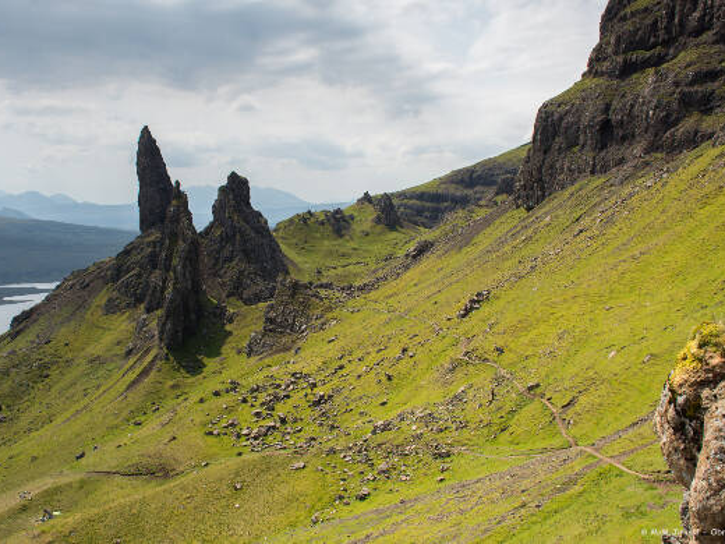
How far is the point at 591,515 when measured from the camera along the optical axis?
1444 inches

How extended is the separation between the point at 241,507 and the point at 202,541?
25.8ft

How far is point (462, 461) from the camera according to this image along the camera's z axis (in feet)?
213

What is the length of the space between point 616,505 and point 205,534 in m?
59.1

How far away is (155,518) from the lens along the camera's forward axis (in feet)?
258

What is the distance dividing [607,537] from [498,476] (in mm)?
22510

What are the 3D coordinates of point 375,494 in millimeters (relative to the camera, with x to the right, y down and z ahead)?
(1805, 30510, 67992)

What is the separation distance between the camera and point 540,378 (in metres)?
72.2

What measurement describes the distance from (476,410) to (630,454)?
31914 millimetres

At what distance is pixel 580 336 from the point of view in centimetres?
7652

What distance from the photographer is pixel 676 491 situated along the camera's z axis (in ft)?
115

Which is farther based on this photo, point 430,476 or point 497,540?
point 430,476

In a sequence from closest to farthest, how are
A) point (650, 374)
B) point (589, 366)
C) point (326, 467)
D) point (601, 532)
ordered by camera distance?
point (601, 532) → point (650, 374) → point (589, 366) → point (326, 467)

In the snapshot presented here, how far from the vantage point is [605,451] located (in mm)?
47059

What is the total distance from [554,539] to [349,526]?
30.6 m

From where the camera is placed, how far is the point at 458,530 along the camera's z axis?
4348cm

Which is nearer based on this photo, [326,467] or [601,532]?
[601,532]

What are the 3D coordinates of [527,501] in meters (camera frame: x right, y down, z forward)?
(14.28, 19.84, 43.18)

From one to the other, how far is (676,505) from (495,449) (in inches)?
1228

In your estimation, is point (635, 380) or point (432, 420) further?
point (432, 420)

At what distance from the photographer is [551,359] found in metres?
75.5

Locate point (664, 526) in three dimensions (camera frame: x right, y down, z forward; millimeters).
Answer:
(18738, 15808, 31197)

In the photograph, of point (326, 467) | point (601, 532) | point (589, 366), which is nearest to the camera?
point (601, 532)
